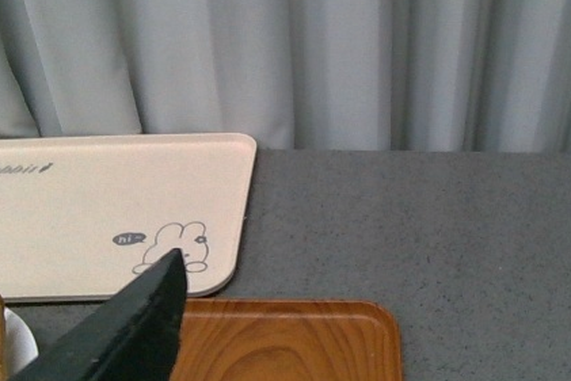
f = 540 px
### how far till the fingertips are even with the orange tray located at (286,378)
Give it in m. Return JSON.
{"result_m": 0.179}

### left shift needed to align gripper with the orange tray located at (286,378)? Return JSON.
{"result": true}

